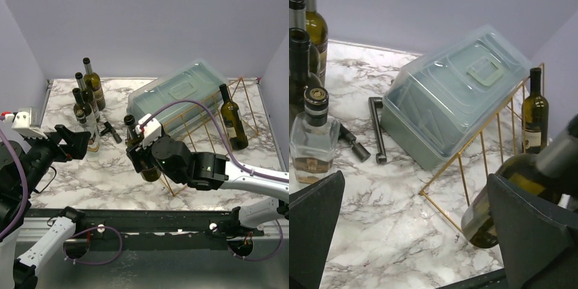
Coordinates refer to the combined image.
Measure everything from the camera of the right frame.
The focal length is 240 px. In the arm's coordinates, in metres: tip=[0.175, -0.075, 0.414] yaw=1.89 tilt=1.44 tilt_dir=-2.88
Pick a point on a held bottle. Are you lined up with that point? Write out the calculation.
Held bottle: pixel (524, 178)
Where the gripper would land, going straight down: (344, 259)
Error right in the image ≈ 0.149 m
Error up in the image ≈ 0.051 m
Image right, in the arm's axes = (cos(yaw), sin(yaw)) = (cos(1.89), sin(1.89)) = (-0.314, 0.949)
Image up, in the arm's axes = (-sin(yaw), cos(yaw)) = (-0.949, -0.314)
Move = error right × image right + error up × image up = 0.149 × (-0.314, 0.949) + 0.051 × (-0.949, -0.314) = (-0.095, 0.125) m
New position = tip + move = (0.175, -0.075) + (-0.095, 0.125) = (0.080, 0.050) m
Length of the move = √((-0.095)² + 0.125²) = 0.157 m
Lined up (within 0.02 m)? 0.157 ≥ 0.02, so no
